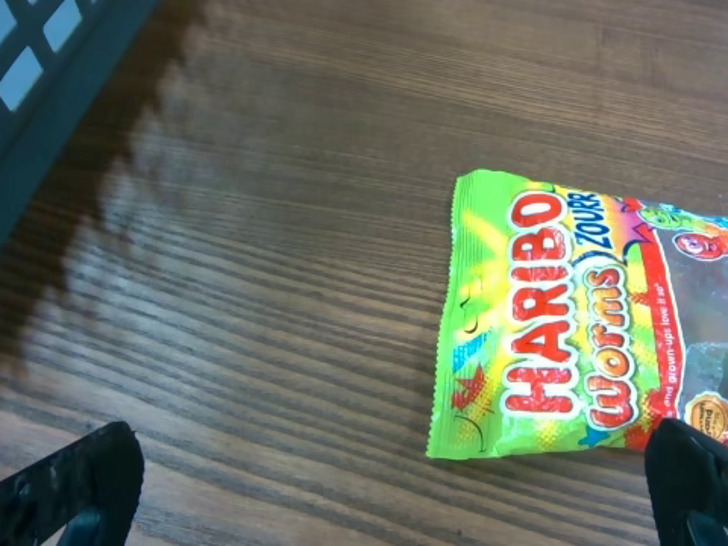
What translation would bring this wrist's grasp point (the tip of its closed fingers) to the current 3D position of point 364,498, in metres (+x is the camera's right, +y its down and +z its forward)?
(-0.005, 0.051, 0.091)

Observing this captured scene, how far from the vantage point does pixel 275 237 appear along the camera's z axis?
23.7 centimetres

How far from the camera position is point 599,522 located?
181 millimetres

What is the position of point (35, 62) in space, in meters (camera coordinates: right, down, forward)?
(-0.139, -0.089, 0.218)

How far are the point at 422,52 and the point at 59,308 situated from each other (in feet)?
0.786

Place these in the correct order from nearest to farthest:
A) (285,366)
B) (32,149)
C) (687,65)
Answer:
1. (285,366)
2. (32,149)
3. (687,65)

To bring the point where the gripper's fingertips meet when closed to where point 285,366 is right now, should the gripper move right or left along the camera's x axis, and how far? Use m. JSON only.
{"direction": "left", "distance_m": 0.038}

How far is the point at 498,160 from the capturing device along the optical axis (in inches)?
10.35

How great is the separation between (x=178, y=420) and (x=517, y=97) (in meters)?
0.247

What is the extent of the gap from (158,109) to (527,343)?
226 mm

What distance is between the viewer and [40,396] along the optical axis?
0.661 feet

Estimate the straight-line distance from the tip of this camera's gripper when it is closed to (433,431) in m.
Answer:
0.097

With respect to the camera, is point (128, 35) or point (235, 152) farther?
point (128, 35)

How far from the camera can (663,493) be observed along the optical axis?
84mm

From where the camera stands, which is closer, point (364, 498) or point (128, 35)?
point (364, 498)

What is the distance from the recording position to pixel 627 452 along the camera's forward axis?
193 millimetres

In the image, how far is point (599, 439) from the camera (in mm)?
171

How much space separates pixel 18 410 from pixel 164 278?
73 millimetres

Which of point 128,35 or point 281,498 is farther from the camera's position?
point 128,35

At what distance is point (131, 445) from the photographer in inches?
3.70

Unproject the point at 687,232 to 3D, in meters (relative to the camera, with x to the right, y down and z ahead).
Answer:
(0.138, -0.017, 0.199)

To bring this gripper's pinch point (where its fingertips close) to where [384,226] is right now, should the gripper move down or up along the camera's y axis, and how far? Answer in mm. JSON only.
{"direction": "up", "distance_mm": 57}

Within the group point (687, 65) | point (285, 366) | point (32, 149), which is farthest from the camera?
point (687, 65)

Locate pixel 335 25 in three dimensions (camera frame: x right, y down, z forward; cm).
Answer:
(-1.7, -15.6, 31.1)

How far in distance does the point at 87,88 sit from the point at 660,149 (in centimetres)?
31.1

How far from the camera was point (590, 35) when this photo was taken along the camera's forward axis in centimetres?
31.6

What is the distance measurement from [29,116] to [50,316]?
0.088 meters
